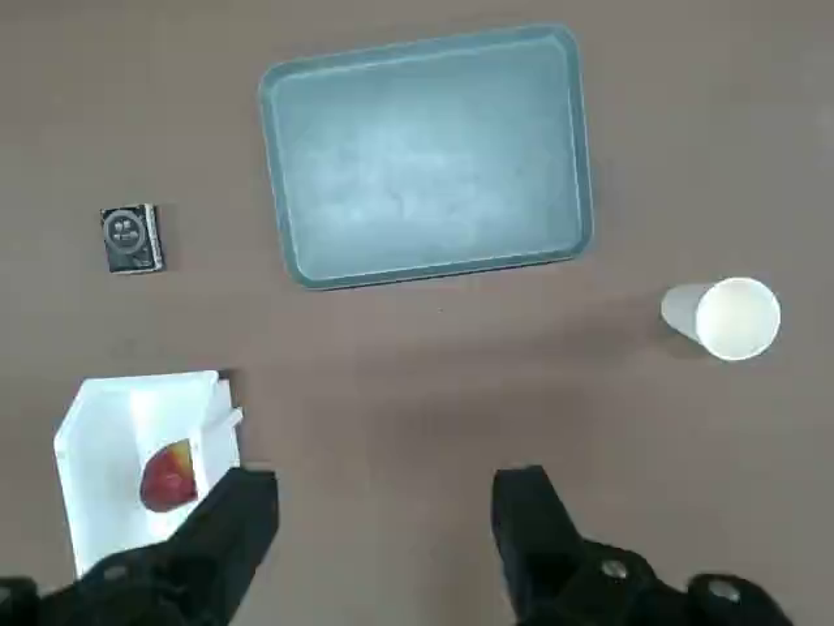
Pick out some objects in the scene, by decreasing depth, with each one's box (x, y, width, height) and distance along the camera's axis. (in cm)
small black box: [100, 203, 64, 71]; 56.5 cm
blue tray: [259, 25, 333, 263]; 56.3 cm
white container: [53, 372, 189, 206]; 56.3 cm
red apple: [139, 440, 58, 73]; 55.3 cm
white cup: [661, 278, 120, 83]; 47.3 cm

